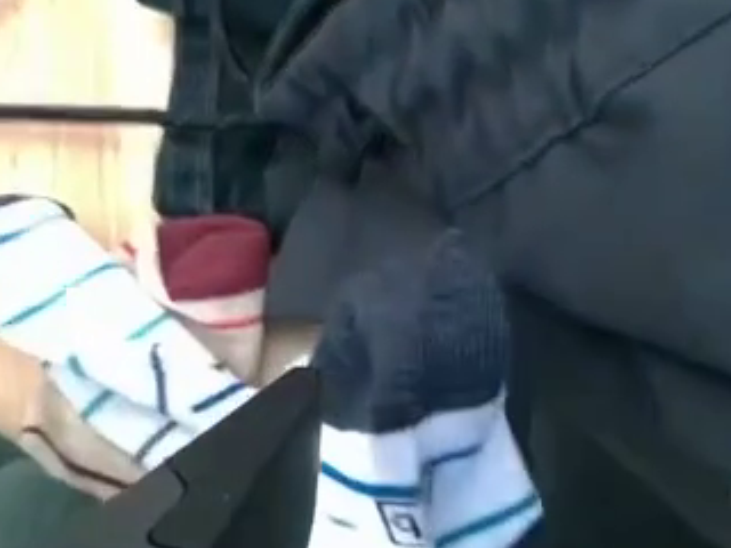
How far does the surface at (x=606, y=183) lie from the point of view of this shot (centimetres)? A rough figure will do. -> 12 cm or so.
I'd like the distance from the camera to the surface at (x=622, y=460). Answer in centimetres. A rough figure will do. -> The surface at (x=622, y=460) sits about 8 cm away.
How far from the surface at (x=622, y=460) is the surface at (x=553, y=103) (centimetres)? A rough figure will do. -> 7 cm
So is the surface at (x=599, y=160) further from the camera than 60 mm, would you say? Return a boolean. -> true
